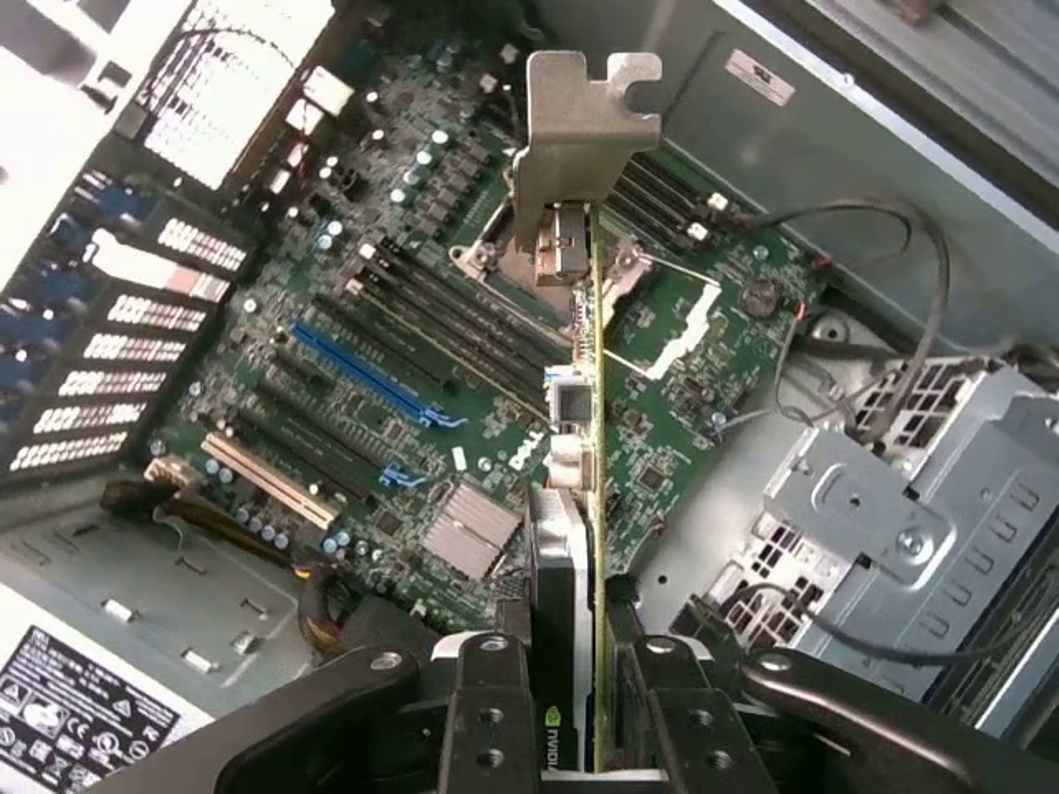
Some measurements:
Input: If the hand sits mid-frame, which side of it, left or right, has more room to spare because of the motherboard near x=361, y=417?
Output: Right.
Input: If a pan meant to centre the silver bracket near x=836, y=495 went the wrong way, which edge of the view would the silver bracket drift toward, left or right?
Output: Right.
